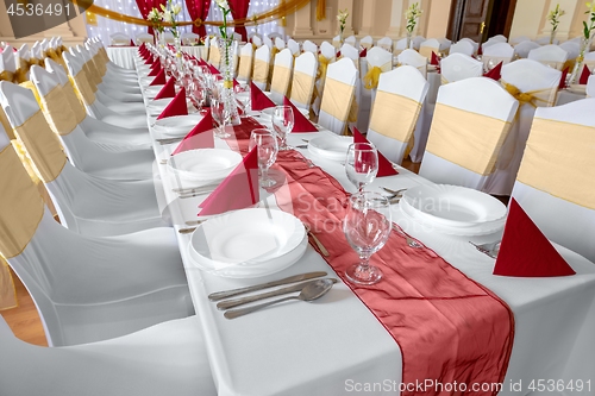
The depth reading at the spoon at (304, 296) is 98.6 cm.
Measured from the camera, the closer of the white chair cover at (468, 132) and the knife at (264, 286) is the knife.
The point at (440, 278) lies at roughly 104.5 cm from the camera.
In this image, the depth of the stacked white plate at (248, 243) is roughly 113.9 cm.
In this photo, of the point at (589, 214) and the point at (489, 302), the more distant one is the point at (589, 214).
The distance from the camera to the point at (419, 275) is 105.7 cm.
